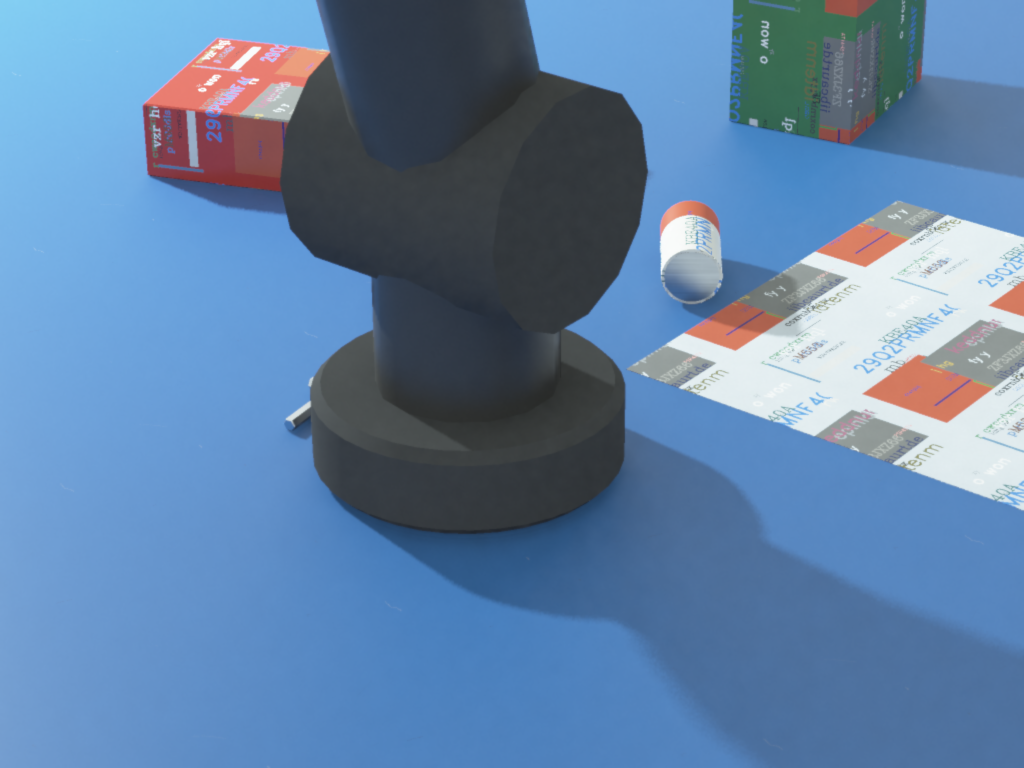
Query: Work out how far the battery near (690, 252) is from the camera's viewpoint. Use cm.
Result: 116.9
Query: How far does the battery near (690, 252) sit from the surface at (897, 350)? Use cm.
Result: 9.7
Query: How far is the surface at (897, 350) from where the picture was taken? Use cm.
Result: 114.2
Query: What is the depth value of the surface at (367, 403)? Use cm.
Result: 103.1
Query: Quick one: depth of the surface at (998, 443)? Use cm.
Result: 107.2
Query: what is distance of the surface at (330, 111) to the camera
Use cm.
Result: 99.1
Query: Please tell me the depth of the surface at (362, 328) as seen from the camera. Use cm.
Result: 116.3
Query: is the surface at (989, 348) closer than 60 cm to the camera
Result: No
